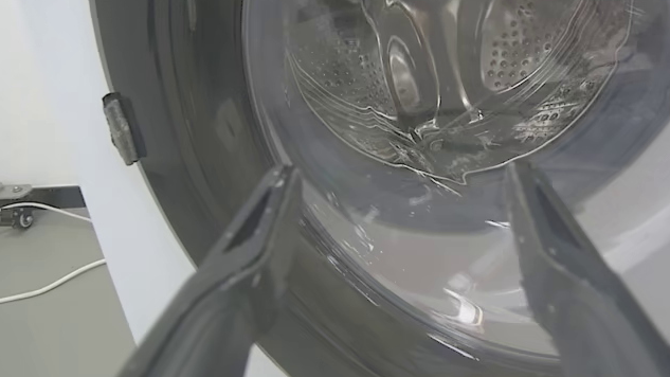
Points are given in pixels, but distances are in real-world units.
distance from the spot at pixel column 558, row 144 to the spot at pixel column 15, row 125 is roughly 103.9 cm
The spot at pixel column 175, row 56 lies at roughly 33.9 cm from the camera.
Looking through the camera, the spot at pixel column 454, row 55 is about 39.6 cm away.
